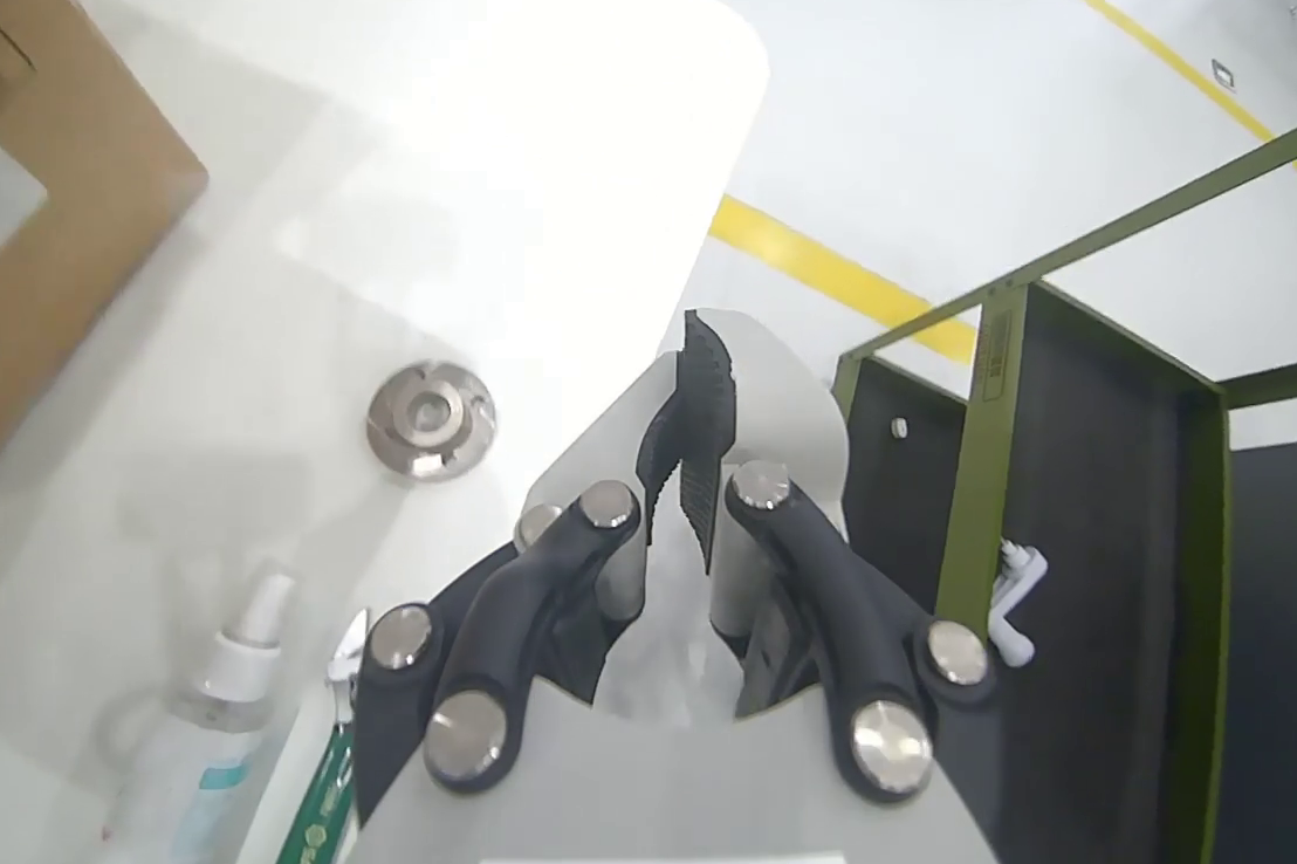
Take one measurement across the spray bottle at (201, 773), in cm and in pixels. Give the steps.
Physical span ≈ 3.7 cm
Edges: (140, 747), (238, 789)
Span in pixels = √((238 − 140)² + (789 − 747)²) = 107 px
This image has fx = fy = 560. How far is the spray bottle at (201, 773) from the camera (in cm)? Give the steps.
Depth = focal length × physical span ÷ span in pixels = 560 × 3.7 ÷ 107 = 19.4 cm
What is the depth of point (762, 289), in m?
1.051
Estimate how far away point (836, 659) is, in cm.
6.6
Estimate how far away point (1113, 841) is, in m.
0.513
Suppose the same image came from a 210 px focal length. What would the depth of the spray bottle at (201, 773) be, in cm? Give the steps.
Depth = focal length × physical span ÷ span in pixels = 210 × 3.7 ÷ 107 = 7.3 cm
